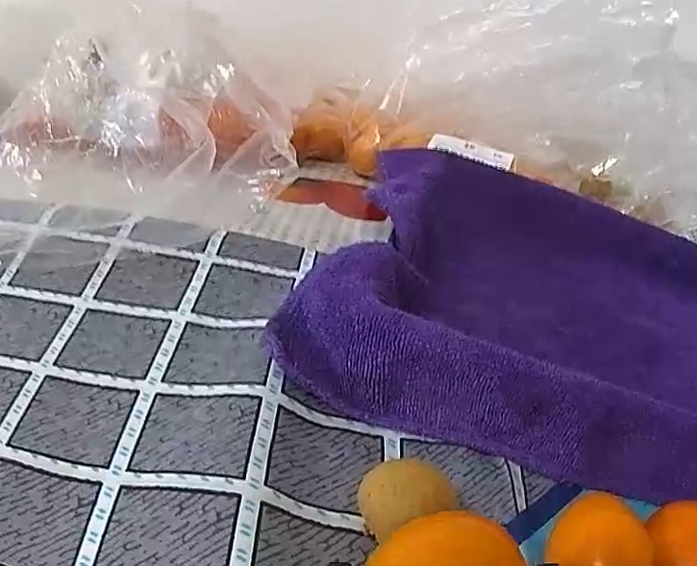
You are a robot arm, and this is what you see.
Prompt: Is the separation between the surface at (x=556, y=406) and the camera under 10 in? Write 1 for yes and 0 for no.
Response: 1

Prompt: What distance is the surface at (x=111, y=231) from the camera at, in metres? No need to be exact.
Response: 0.25 m

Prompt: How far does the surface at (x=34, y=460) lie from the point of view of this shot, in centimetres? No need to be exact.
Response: 15 cm

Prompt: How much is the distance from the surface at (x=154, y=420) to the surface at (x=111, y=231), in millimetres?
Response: 113 mm

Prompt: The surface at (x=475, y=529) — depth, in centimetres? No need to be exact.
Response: 10 cm

